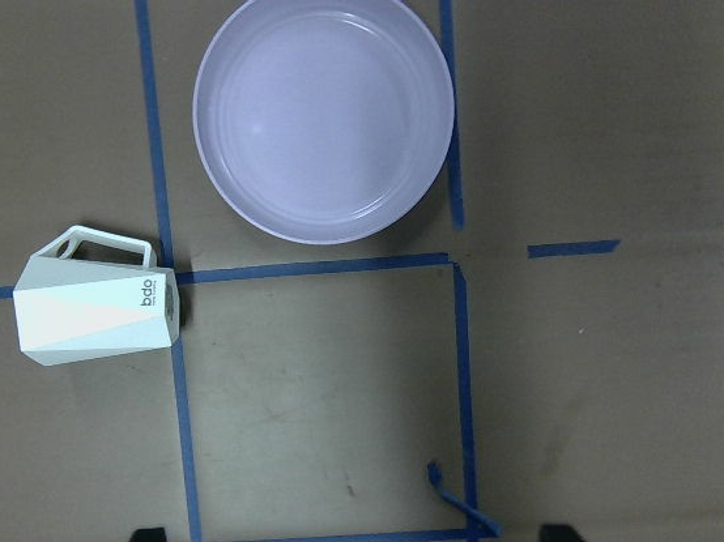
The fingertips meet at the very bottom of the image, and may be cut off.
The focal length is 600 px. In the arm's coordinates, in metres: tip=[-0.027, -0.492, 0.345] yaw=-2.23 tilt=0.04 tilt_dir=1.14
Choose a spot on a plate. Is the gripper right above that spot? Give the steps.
Plate: at (324, 97)
Going straight down, the gripper lands at: (340, 336)
Error right in the picture ≈ -0.013 m
Error up in the picture ≈ 0.193 m
Picture right, in the arm's axes = (cos(yaw), sin(yaw)) = (cos(-2.23), sin(-2.23)) = (-0.612, -0.790)
Picture up, in the arm's axes = (-sin(yaw), cos(yaw)) = (0.790, -0.612)
Move = error right * picture right + error up * picture up = -0.013 * (-0.612, -0.790) + 0.193 * (0.790, -0.612) = (0.160, -0.108) m
Target = tip + move = (-0.027, -0.492) + (0.160, -0.108) = (0.133, -0.600) m
Distance to move = sqrt(0.160^2 + (-0.108)^2) = 0.193 m
Lined up (within 0.02 m)? 0.193 >= 0.02, so no
